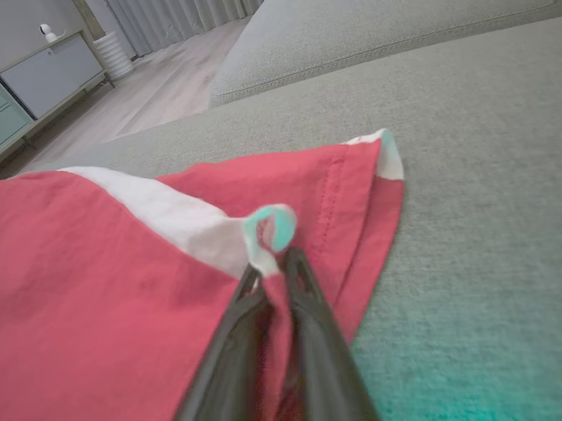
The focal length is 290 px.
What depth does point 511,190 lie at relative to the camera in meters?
0.108

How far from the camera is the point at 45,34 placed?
2.251 metres

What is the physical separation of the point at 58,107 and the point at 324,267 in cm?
269.3

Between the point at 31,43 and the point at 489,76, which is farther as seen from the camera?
the point at 31,43

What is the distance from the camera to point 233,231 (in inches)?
4.12

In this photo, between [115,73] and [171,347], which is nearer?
[171,347]

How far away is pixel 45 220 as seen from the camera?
0.142m

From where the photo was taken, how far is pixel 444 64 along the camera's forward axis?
8.08 inches

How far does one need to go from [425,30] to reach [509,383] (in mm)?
441

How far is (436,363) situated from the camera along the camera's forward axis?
0.076 m

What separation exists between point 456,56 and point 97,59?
310.2cm

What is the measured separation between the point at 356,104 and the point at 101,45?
131.33 inches

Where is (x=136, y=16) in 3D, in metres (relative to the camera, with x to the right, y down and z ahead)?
(-1.574, -2.124, 3.216)

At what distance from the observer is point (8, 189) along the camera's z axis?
0.544 ft

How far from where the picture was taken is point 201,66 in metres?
2.157

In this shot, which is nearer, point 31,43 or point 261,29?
point 261,29

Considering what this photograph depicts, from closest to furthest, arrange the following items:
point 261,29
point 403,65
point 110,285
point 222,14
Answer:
1. point 110,285
2. point 403,65
3. point 261,29
4. point 222,14

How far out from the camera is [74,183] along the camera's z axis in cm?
15.5

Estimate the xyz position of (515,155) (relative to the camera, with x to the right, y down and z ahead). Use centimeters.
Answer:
(9.7, -2.3, 12.1)

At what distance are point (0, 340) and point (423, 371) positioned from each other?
0.154 m

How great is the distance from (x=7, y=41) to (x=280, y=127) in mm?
2868

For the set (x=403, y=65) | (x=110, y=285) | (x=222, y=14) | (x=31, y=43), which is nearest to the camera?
(x=110, y=285)

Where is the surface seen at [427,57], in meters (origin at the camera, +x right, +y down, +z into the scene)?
(0.112, -0.117, 0.228)
